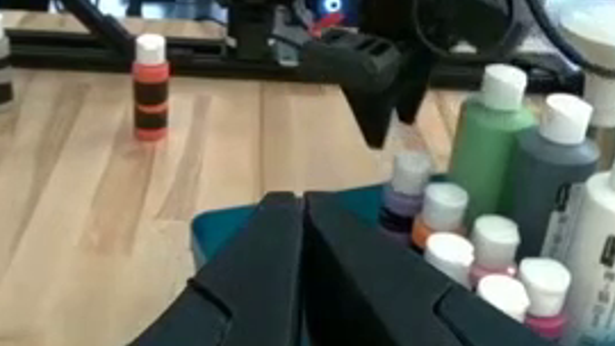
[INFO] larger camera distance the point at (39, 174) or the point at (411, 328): the point at (39, 174)
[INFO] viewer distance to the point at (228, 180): 65.5cm
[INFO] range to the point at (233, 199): 63.5cm
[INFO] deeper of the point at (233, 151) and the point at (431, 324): the point at (233, 151)
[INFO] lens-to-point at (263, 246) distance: 8.5cm
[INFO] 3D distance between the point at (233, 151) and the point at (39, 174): 17.9cm
